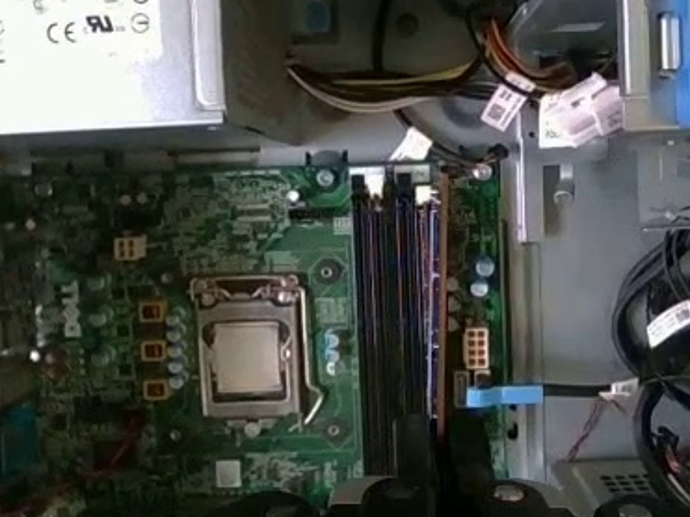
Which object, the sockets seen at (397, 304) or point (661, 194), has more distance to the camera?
It would be the sockets seen at (397, 304).
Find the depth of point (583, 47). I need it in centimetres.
Depth: 30.8 centimetres.
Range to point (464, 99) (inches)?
Somewhere near 13.5 inches.
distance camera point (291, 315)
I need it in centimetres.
It's roughly 34.4 centimetres from the lens.
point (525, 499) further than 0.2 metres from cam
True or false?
False
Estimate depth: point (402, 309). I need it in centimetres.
Around 33.6 centimetres.
